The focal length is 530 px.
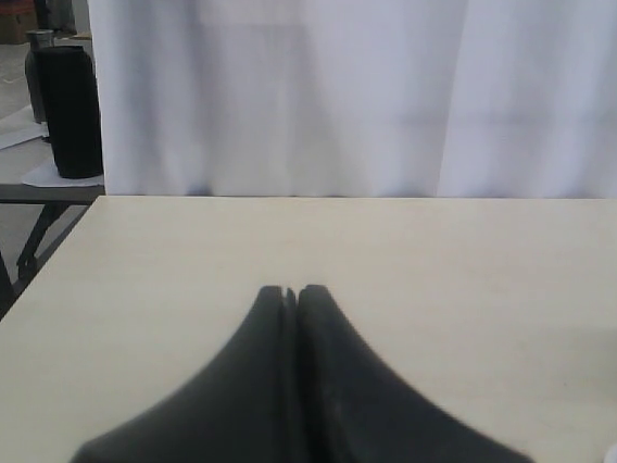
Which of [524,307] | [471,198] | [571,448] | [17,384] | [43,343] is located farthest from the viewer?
[471,198]

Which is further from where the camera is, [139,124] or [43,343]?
[139,124]

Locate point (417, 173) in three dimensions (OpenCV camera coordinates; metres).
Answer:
(0.142, -0.076, 0.697)

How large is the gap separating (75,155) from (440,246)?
0.524m

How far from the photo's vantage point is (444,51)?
61.8 cm

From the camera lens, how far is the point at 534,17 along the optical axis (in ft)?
1.975

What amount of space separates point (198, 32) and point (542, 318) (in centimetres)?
46.5

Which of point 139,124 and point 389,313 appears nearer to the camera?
point 389,313

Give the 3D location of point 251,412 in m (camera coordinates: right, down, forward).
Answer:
(-0.007, 0.022, 0.067)

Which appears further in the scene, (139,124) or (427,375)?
(139,124)

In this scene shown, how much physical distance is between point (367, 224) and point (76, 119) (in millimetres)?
436

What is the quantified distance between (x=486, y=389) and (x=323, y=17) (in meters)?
0.421

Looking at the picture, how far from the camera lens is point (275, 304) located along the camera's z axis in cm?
10.4

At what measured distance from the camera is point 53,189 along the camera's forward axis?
0.741 meters

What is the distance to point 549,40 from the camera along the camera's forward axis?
24.22 inches

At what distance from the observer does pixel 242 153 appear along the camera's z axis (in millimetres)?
679

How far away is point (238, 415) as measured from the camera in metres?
0.066

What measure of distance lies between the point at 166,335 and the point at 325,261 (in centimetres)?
18.5

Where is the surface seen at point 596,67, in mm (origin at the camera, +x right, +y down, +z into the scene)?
(339, -193, 633)

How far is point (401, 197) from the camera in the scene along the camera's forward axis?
28.10 inches

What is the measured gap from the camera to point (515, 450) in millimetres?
360

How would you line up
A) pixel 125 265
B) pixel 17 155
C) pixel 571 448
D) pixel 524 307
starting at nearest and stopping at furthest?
pixel 571 448
pixel 524 307
pixel 125 265
pixel 17 155

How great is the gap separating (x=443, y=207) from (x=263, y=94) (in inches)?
10.62
